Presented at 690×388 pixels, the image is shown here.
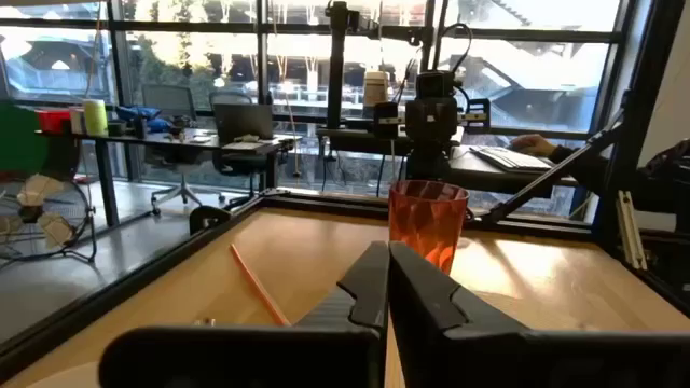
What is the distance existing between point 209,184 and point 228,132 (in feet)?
4.24

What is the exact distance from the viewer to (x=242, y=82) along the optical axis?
3.39 meters

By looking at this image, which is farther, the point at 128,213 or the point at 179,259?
the point at 128,213

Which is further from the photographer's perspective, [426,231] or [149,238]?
[149,238]

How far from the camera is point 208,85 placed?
11.334 feet

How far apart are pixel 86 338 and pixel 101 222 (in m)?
2.90

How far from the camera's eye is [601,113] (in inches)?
110.46

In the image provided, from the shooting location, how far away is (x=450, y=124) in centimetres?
54.9

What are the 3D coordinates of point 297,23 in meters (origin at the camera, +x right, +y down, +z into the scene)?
(-0.466, -1.586, 3.158)

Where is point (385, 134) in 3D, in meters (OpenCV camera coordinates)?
(0.064, -0.109, 0.601)

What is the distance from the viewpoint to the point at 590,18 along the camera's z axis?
2663 millimetres

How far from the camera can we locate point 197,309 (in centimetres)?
41.9

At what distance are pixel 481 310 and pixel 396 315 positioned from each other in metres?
0.03

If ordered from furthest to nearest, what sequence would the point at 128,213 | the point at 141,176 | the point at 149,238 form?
1. the point at 141,176
2. the point at 128,213
3. the point at 149,238

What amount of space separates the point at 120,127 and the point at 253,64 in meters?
1.42

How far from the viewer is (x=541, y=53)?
2814mm

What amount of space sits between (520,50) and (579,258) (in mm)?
2759

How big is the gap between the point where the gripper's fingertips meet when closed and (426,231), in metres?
0.32

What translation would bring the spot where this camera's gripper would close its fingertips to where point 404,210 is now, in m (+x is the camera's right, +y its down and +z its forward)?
(0.058, -0.003, 0.309)

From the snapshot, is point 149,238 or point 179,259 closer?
point 179,259

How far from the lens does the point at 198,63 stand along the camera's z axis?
341.1 cm

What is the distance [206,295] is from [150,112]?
8.584ft

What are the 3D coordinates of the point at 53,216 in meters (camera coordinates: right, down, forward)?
(-1.848, 0.117, 2.163)

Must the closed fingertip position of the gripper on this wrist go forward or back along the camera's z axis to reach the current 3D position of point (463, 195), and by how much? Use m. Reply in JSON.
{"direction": "forward", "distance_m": 0.324}

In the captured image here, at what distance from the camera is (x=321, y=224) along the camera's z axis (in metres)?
0.72

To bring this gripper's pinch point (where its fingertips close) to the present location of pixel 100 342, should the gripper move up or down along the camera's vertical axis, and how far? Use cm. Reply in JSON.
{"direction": "down", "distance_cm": 13.2}

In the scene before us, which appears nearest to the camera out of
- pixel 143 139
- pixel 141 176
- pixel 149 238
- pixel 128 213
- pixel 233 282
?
pixel 233 282
